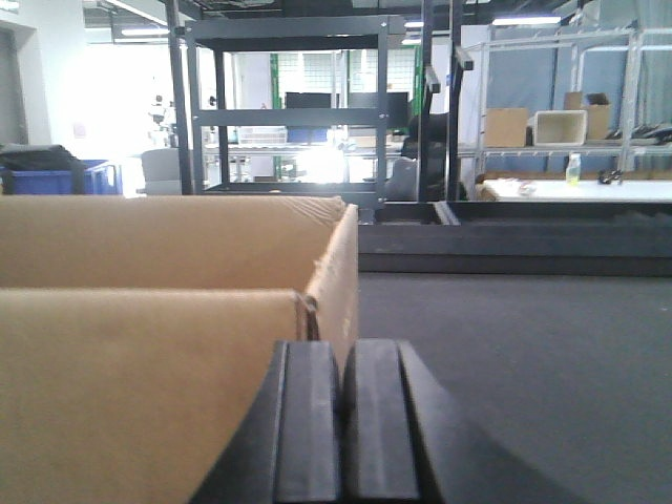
**Tell me which of pixel (469,338) and the carton seen at (137,378) sits nearer to the lens.**
Going with the carton seen at (137,378).

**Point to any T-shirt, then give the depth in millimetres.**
This photo doesn't show any T-shirt.

**distance from camera to pixel (446,420)?**
I'd say 82 millimeters.

**how far away is pixel (334,280) from pixel (60,245)**
Just about 338 millimeters.

